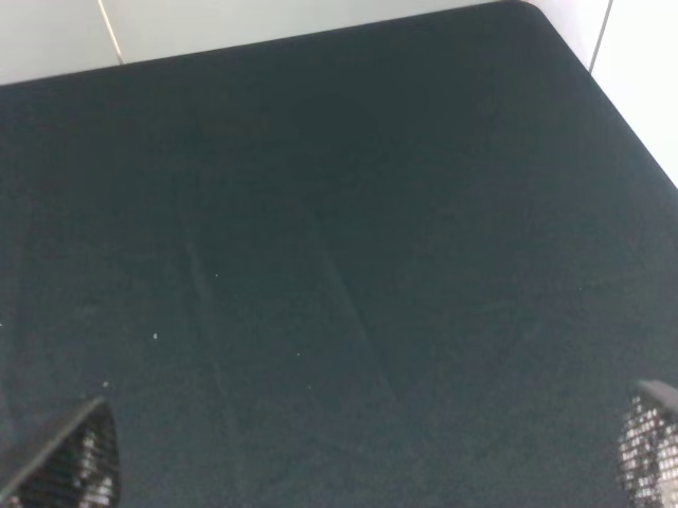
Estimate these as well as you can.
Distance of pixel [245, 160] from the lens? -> 54.7 centimeters, roughly.
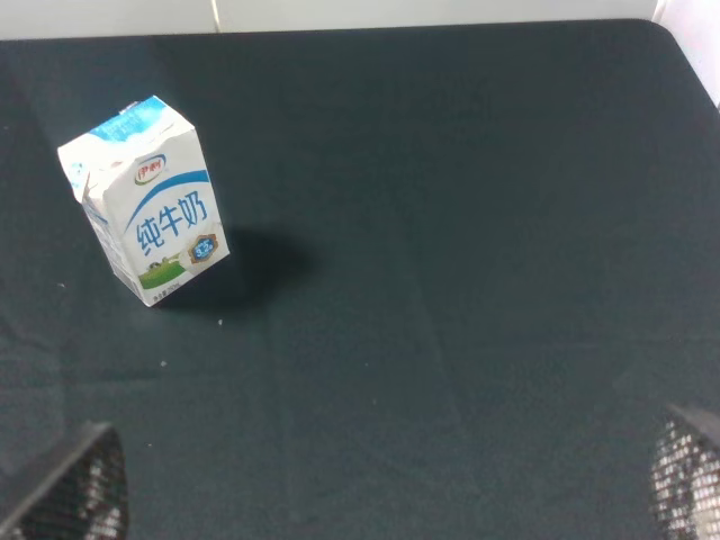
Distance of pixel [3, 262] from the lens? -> 46.7 centimeters, roughly.
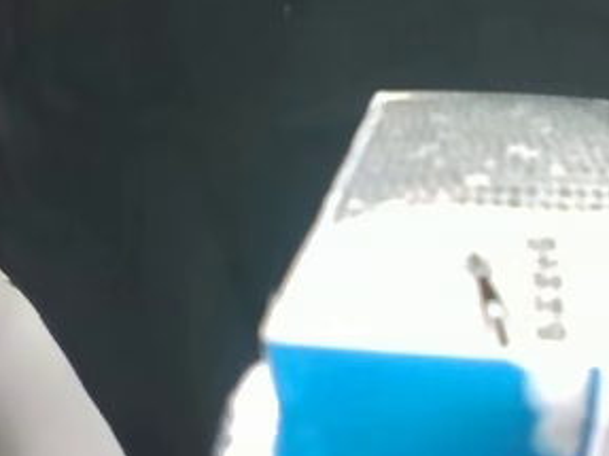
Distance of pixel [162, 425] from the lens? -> 43.1 centimeters, roughly.
